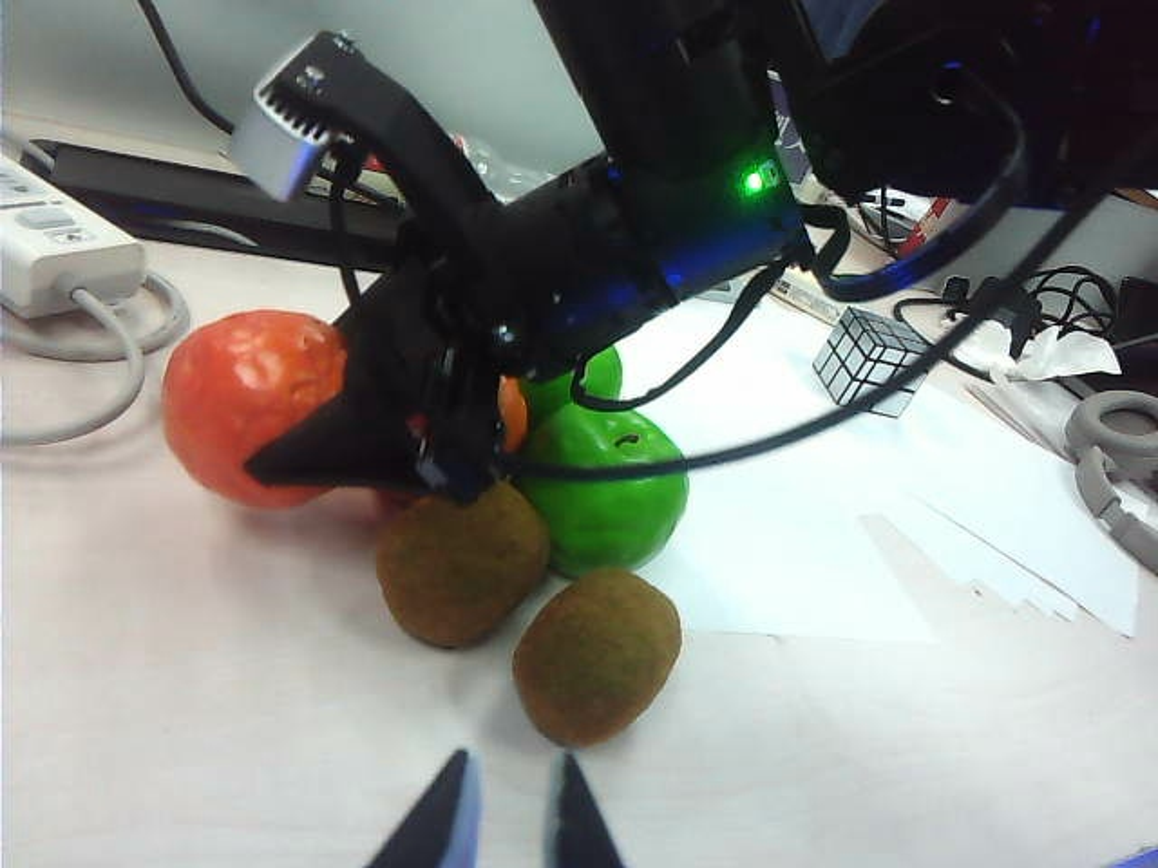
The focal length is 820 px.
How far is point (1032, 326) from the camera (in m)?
0.92
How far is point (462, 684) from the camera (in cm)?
31.3
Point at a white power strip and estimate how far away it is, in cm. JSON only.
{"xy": [58, 245], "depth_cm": 36.9}
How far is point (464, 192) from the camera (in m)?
0.27
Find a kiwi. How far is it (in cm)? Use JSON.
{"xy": [597, 655], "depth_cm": 28.5}
